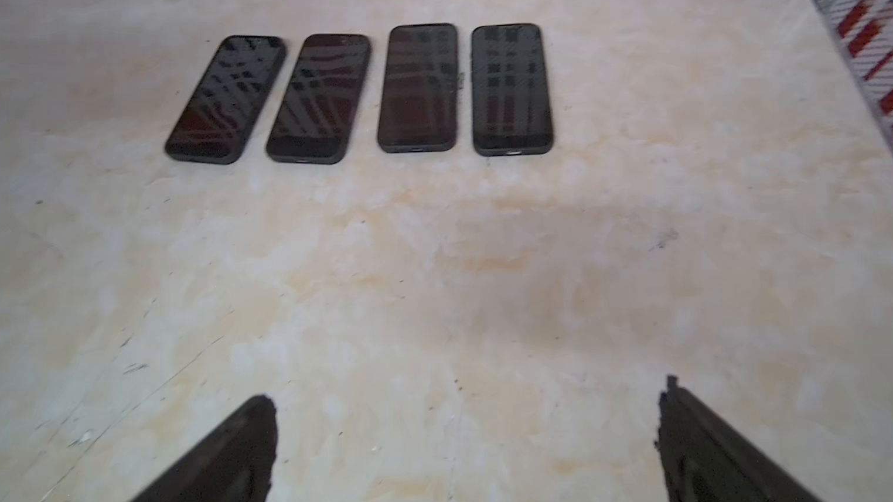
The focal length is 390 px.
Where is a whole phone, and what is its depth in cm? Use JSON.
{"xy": [419, 87], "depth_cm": 38.4}
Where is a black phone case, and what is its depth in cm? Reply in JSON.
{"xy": [231, 158], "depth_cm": 36.5}
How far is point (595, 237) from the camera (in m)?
0.313
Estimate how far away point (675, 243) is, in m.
0.307
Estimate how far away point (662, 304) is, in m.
0.287
